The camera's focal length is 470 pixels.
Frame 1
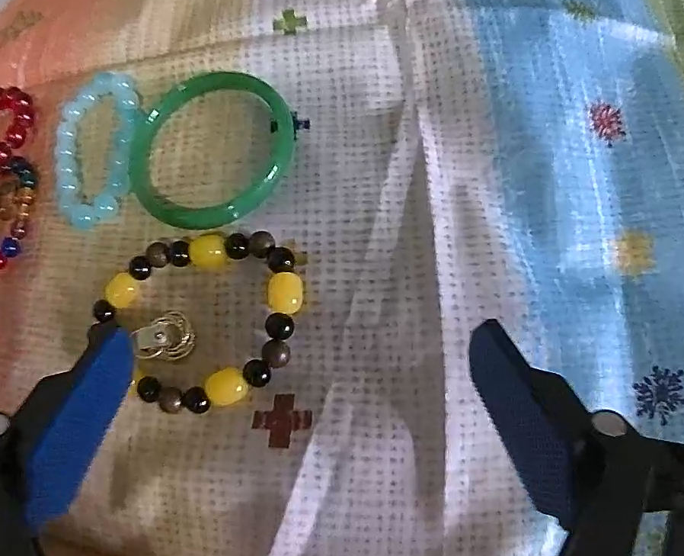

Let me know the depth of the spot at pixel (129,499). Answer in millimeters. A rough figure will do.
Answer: ~147 millimeters
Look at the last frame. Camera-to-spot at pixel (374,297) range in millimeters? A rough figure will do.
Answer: ~163 millimeters
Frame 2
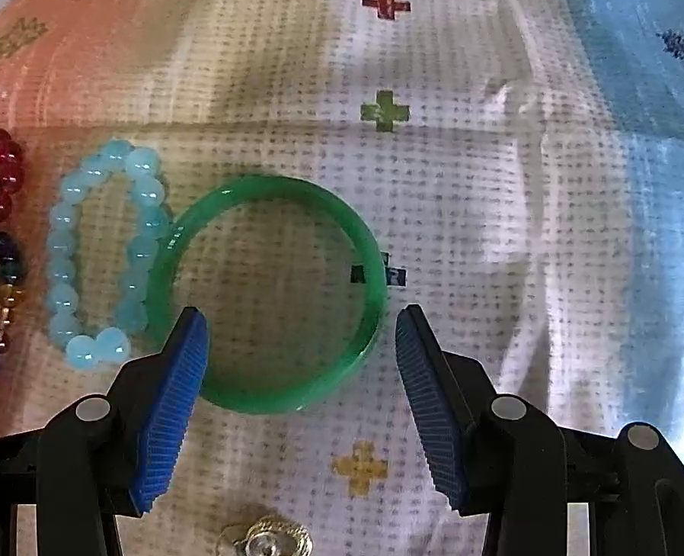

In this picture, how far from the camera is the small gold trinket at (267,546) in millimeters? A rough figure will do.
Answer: ~120 millimeters
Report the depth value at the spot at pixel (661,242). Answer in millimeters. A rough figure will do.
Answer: ~136 millimeters
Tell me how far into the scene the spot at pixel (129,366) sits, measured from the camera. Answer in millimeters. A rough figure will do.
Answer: ~93 millimeters
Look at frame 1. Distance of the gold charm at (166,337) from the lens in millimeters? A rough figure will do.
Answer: ~167 millimeters
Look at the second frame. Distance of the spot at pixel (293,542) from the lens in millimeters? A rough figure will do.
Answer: ~121 millimeters
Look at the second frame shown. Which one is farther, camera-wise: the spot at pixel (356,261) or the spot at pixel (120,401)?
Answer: the spot at pixel (356,261)
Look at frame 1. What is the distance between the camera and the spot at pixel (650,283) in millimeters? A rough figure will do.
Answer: ~157 millimeters
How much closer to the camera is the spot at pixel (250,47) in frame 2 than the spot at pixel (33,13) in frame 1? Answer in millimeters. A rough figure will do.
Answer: 64 millimeters
